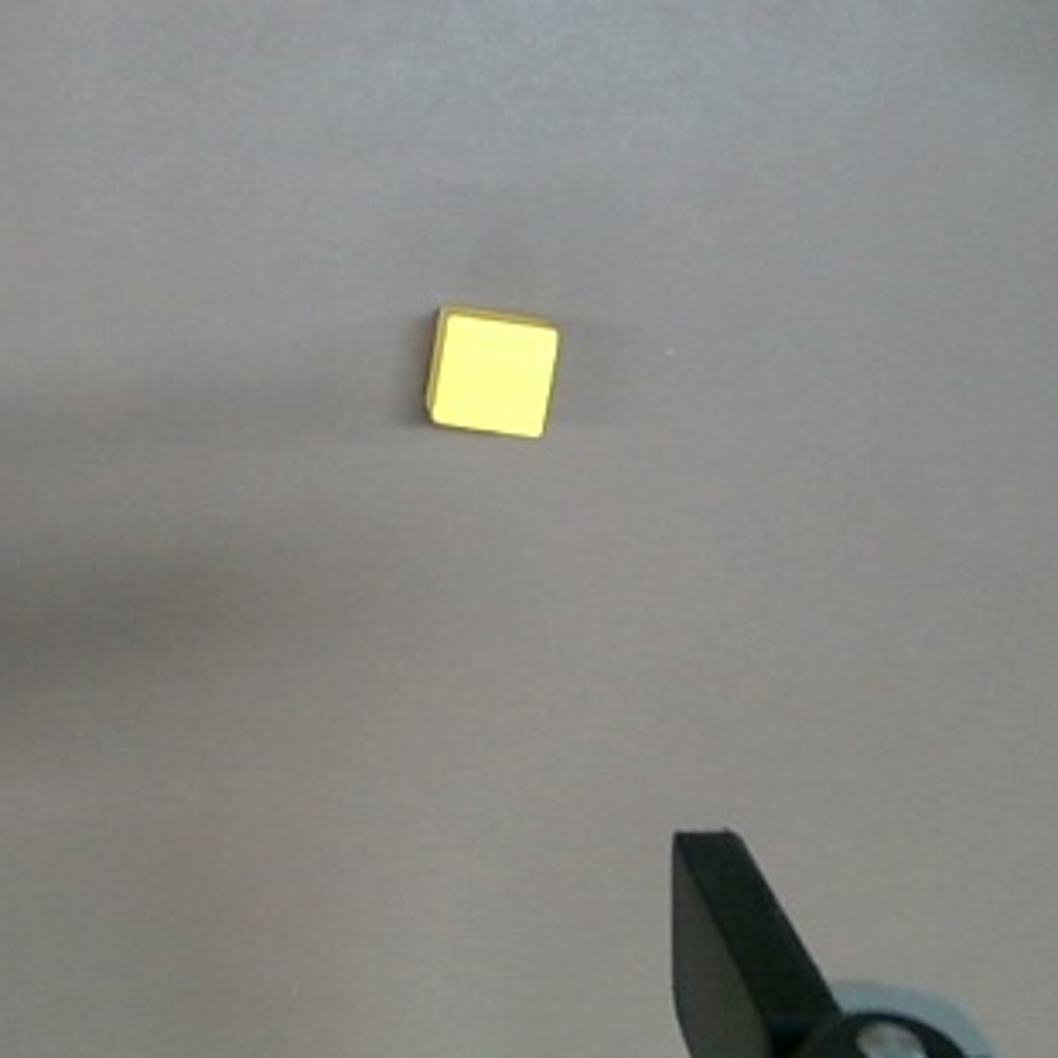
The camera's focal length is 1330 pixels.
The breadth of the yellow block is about 5.8 cm.
